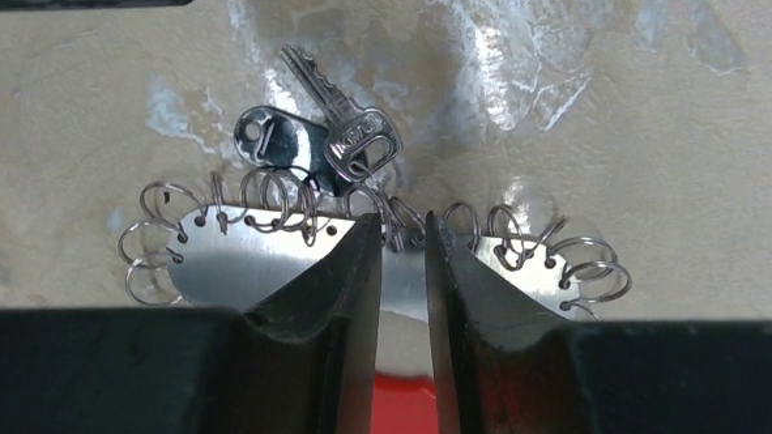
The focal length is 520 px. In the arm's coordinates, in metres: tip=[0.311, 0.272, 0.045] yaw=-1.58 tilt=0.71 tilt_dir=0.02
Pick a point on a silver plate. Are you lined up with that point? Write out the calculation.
Silver plate: pixel (234, 268)
Where the gripper would land, going straight down: (404, 196)
Gap right in the picture ≈ -0.065 m
Gap up in the picture ≈ -0.029 m
Picture right, in the arm's axes = (cos(yaw), sin(yaw)) = (cos(-1.58), sin(-1.58)) = (-0.009, -1.000)
Picture up, in the arm's axes = (-sin(yaw), cos(yaw)) = (1.000, -0.009)
Move = gap right * picture right + gap up * picture up = -0.065 * (-0.009, -1.000) + (-0.029) * (1.000, -0.009) = (-0.028, 0.065) m
Goal = tip + move = (0.311, 0.272) + (-0.028, 0.065) = (0.283, 0.337) m
Length of the move = sqrt((-0.028)^2 + 0.065^2) = 0.071 m
Lined up (within 0.02 m)? 0.071 >= 0.02, so no
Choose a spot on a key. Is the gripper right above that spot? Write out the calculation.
Key: pixel (357, 128)
Where the gripper would land, going straight down: (404, 196)
Gap right in the picture ≈ -0.016 m
Gap up in the picture ≈ 0.024 m
Picture right, in the arm's axes = (cos(yaw), sin(yaw)) = (cos(-1.58), sin(-1.58)) = (-0.009, -1.000)
Picture up, in the arm's axes = (-sin(yaw), cos(yaw)) = (1.000, -0.009)
Move = gap right * picture right + gap up * picture up = -0.016 * (-0.009, -1.000) + 0.024 * (1.000, -0.009) = (0.024, 0.016) m
Goal = tip + move = (0.311, 0.272) + (0.024, 0.016) = (0.335, 0.288) m
Length of the move = sqrt(0.024^2 + 0.016^2) = 0.029 m
Lined up (within 0.02 m)? 0.029 >= 0.02, so no
